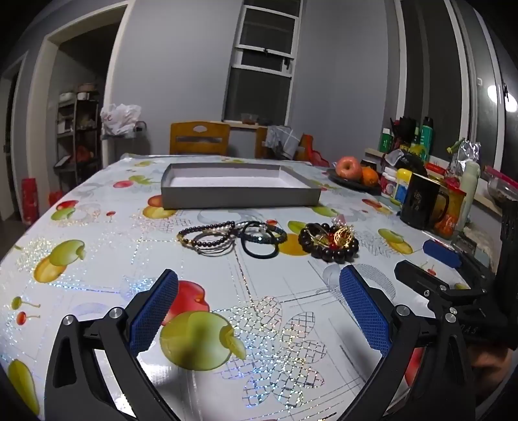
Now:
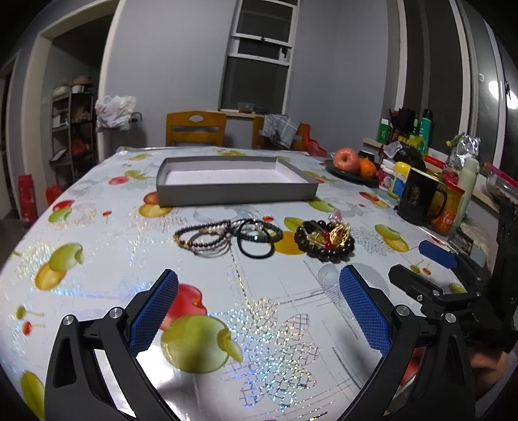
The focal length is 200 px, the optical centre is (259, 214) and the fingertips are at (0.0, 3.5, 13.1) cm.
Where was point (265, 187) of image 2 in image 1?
[268, 191]
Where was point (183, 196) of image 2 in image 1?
[187, 199]
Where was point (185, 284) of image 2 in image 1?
[188, 281]
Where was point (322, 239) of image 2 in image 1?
[326, 241]
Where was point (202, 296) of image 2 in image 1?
[204, 293]
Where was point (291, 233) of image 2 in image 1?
[295, 235]
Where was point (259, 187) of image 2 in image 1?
[264, 192]
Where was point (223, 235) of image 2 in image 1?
[227, 236]
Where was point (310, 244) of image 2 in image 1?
[314, 245]
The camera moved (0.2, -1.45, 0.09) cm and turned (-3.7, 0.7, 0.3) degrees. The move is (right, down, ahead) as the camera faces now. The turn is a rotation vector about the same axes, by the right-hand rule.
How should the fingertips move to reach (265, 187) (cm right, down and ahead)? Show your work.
Same point in image 1: (268, 191)
Lens distortion: small
Corrected for the turn = (268, 191) rotated by (3.7, -0.7, -0.3) degrees = (265, 178)
Disparity in y = 178 - 187 = -9 px, too small to triangulate
Depth by eye ≈ 33.3 cm
Right of the camera = (x - centre x) · depth / focal length = (265 - 259) · 33.3 / 200 = 1.0 cm
Down from the camera = (y - centre y) · depth / focal length = (187 - 214) · 33.3 / 200 = -4.5 cm
Offset = (right, down, depth) - fingertips = (1.0, -4.5, 33.3) - (0.0, 3.5, 13.1) = (1.0, -8.0, 20.2) cm
Is that point where the fingertips would close? no
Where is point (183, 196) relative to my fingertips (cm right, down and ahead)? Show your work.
Same point in image 1: (187, 199)
Lens distortion: small
Corrected for the turn = (187, 199) rotated by (3.7, -0.7, -0.3) degrees = (184, 186)
Disparity in y = 186 - 196 = -10 px
Pixels from centre = 186 - 214 = -28 px
Depth = (focal length · move down - pixels from centre · move ahead) / disparity = (200 · (-1.45) - (-28) · 0.09) / (-10) = (-290 - (-2.52)) / (-10) = -287.48 / (-10) = 28.7 cm
Right of the camera ≈ -11.5 cm
Down from the camera ≈ -2.6 cm
Offset = (right, down, depth) - fingertips = (-11.5, -2.6, 28.7) - (0.0, 3.5, 13.1) = (-11.5, -6.1, 15.6) cm
Is that point where the fingertips would close? no
